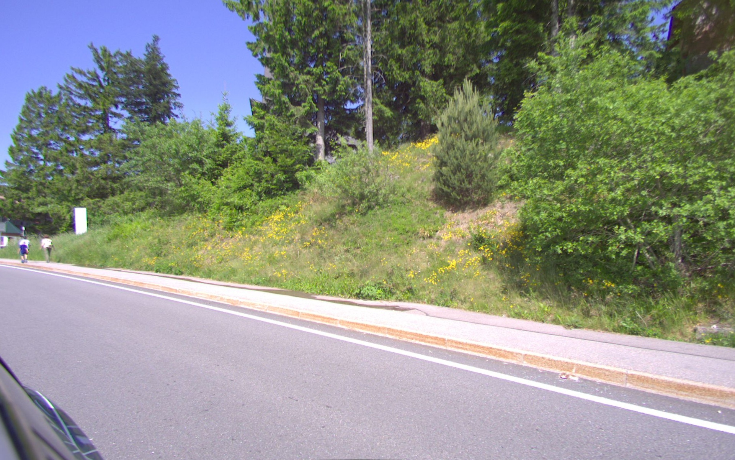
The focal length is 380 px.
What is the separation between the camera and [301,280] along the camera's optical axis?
1108 cm

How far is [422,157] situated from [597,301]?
34.6ft

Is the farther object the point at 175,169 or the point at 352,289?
the point at 175,169

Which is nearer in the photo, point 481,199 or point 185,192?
point 481,199

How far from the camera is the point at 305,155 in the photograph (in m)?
17.8

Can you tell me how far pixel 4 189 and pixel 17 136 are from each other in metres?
6.46

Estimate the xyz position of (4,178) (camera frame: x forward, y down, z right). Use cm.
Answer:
(4287, -548, -4017)

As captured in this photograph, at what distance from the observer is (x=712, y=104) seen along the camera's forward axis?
5157 mm

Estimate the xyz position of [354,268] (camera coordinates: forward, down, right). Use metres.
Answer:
(10.89, 1.11, -0.22)

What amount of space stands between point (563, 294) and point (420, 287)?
2946 mm

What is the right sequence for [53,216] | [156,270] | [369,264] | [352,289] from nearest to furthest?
1. [352,289]
2. [369,264]
3. [156,270]
4. [53,216]

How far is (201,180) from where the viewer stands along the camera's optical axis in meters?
20.7

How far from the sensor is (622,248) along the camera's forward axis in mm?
6918

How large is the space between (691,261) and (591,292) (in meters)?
2.00

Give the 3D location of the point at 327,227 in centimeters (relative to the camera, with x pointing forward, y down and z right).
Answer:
(1320, -5, -118)

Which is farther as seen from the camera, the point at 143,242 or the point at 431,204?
the point at 143,242

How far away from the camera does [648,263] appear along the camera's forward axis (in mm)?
7241

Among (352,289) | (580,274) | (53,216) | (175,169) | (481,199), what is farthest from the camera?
(53,216)

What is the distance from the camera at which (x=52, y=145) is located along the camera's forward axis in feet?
155

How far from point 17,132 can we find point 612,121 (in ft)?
188

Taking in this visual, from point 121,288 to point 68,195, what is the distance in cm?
3855

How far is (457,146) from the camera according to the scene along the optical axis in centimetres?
1183

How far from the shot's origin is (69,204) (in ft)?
138
